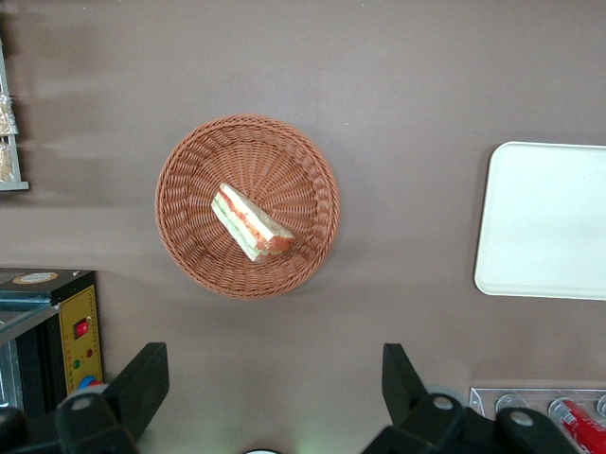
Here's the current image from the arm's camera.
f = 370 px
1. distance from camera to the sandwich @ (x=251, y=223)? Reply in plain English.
By my estimate, the sandwich @ (x=251, y=223) is 0.541m from the camera.
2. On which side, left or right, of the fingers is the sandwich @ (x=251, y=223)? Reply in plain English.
Relative to my fingers, the sandwich @ (x=251, y=223) is on my left.
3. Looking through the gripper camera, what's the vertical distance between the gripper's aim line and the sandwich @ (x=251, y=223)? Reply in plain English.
In the gripper frame, the sandwich @ (x=251, y=223)'s up/down displacement from the approach line is 0.001m up.
